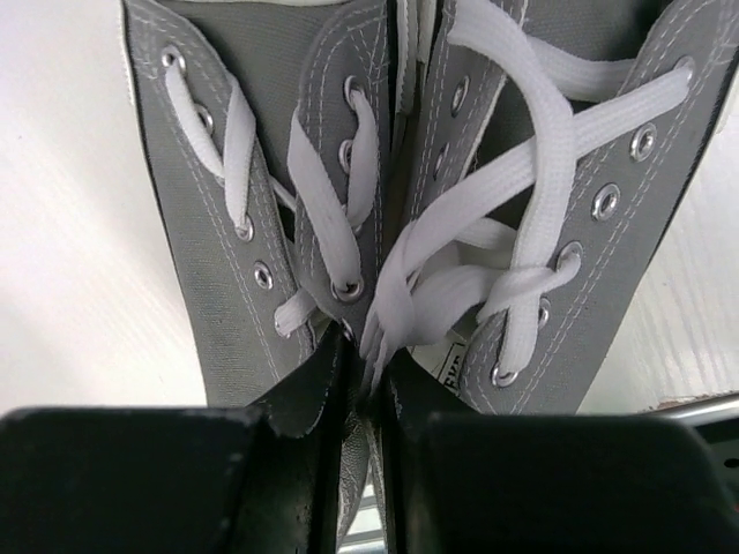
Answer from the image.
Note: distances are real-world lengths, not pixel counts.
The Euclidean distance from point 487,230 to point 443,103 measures 3.4 cm.
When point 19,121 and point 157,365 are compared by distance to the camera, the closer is point 19,121.
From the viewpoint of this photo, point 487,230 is 11.6 cm away.
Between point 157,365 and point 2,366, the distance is 11.3 cm.
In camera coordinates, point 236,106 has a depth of 12.4 cm.
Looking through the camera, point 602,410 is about 21.4 cm away.
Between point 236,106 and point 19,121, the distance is 14.3 cm.
